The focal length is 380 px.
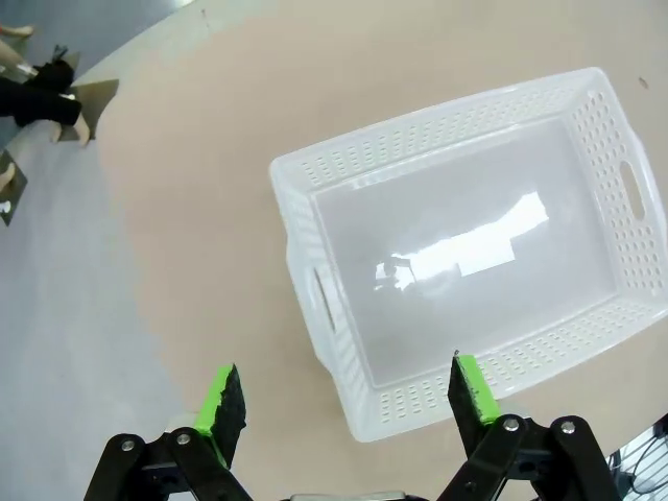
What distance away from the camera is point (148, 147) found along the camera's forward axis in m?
0.355

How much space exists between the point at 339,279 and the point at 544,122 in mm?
244

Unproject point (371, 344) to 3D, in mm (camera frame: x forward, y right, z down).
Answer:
(322, 32, 77)

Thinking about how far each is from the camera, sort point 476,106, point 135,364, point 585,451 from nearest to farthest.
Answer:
point 585,451
point 476,106
point 135,364

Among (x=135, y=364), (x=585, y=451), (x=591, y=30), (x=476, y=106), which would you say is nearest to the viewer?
(x=585, y=451)

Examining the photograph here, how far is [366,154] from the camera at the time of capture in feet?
0.947

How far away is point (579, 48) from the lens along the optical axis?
298mm

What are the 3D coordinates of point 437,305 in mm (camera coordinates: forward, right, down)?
(315, 90, 42)

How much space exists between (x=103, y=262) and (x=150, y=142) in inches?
46.74

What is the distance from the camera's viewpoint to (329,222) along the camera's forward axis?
0.329 meters

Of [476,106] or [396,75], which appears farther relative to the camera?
[396,75]

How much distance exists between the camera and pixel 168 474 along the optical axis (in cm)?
8.9

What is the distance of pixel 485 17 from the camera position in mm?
311

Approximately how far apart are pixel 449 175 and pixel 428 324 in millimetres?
130

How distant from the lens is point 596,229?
297mm

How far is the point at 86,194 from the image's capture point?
1319mm

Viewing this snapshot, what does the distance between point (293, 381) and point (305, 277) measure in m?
0.126

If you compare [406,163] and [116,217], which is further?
[116,217]

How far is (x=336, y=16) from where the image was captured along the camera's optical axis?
33.1 centimetres

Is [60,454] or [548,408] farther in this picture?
[60,454]

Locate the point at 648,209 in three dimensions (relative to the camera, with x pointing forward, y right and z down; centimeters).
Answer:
(23.2, 25.8, -3.8)

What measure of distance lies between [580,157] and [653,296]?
0.485 ft

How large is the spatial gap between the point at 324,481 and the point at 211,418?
0.277m
